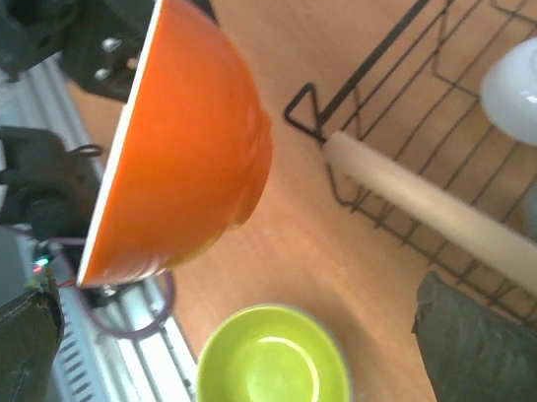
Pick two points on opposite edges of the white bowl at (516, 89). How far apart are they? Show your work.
Actual size ~ 8.8 cm
Edges: (516, 46), (516, 138)
Size in pixels = 138 - 46 = 92 px
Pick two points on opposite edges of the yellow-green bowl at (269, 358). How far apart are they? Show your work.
Actual size ~ 11.0 cm
Edges: (199, 357), (343, 357)
Size in pixels = 343 - 199 = 144 px
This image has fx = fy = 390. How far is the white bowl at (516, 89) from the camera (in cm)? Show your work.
Depth = focal length * actual size / size in pixels = 390 * 8.8 / 92 = 37.3 cm
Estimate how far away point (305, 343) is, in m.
0.319
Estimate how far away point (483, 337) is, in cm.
6.9
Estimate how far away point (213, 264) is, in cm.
40.7
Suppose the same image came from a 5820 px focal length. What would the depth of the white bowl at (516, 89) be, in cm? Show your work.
Depth = focal length * actual size / size in pixels = 5820 * 8.8 / 92 = 556.7 cm
